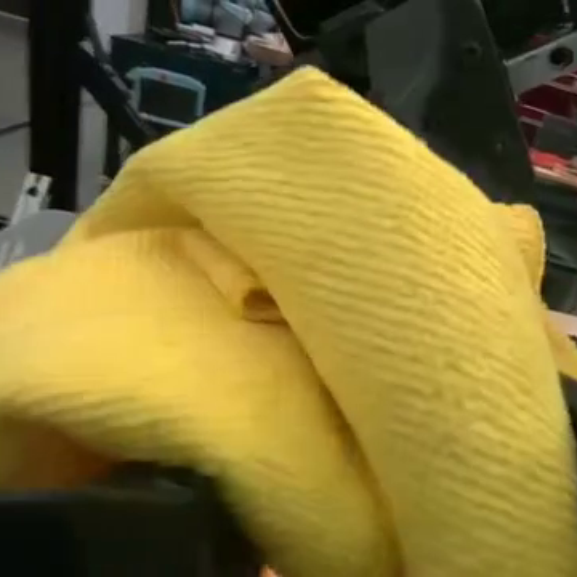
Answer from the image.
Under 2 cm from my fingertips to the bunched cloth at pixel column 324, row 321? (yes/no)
no

